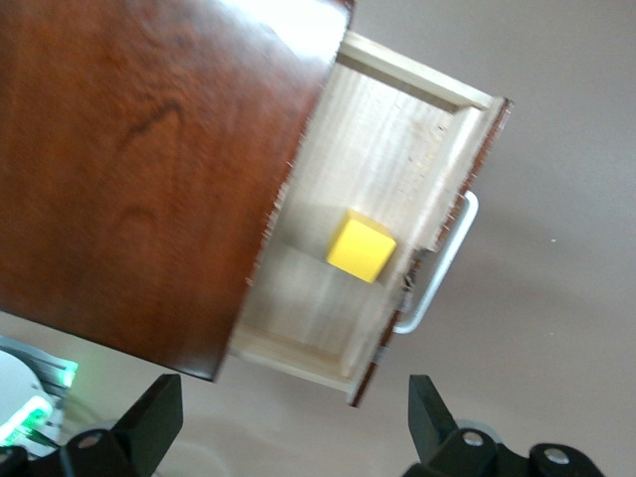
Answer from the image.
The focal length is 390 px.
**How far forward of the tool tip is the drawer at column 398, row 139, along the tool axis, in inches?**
9.2 in.

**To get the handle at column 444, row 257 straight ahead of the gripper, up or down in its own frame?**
Up.

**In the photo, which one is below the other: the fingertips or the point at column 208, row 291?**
The fingertips.

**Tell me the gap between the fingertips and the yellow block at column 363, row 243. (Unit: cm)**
21.3 cm.

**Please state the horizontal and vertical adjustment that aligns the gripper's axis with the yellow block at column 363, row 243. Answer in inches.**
1.9 in to the right; 1.7 in up.

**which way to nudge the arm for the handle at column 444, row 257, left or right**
Right.

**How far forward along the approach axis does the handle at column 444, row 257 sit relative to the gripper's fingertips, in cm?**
23.3 cm.

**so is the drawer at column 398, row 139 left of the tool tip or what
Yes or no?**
No.

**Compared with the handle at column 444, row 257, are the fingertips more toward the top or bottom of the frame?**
Bottom.

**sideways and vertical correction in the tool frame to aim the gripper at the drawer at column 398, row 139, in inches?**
3.4 in to the right; 5.7 in up.

